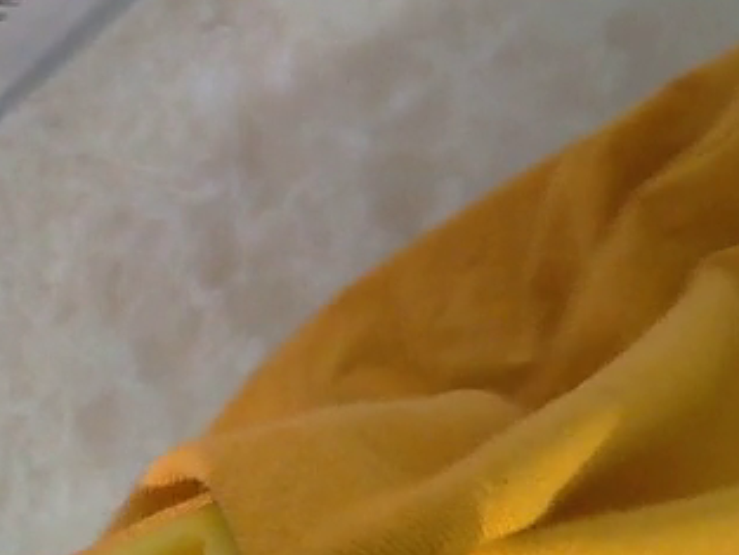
<question>For this image, determine the depth of pixel (x=178, y=343). (in cm) Number only.</question>
<answer>49.7</answer>
<question>I need the actual distance from pixel (x=600, y=251) to pixel (x=36, y=22), not the on-screen one. (in cm) Number only.</question>
<answer>54.1</answer>
<question>Camera-to-pixel (x=666, y=253) range? (in cm) Number only.</question>
<answer>27.5</answer>
<question>I'm trying to figure out if pixel (x=36, y=22) or pixel (x=296, y=232) is closer to the camera. Which?</question>
<answer>pixel (x=296, y=232)</answer>
<question>Give me the direct distance from pixel (x=666, y=253) to pixel (x=305, y=180). (in cm) Number only.</question>
<answer>20.2</answer>
<question>Work out how much farther pixel (x=371, y=46) lies from the camera than pixel (x=600, y=251) does. (in cm) Number only.</question>
<answer>12.7</answer>
<question>Quick one: depth of pixel (x=305, y=180)? (in cm) Number only.</question>
<answer>43.7</answer>
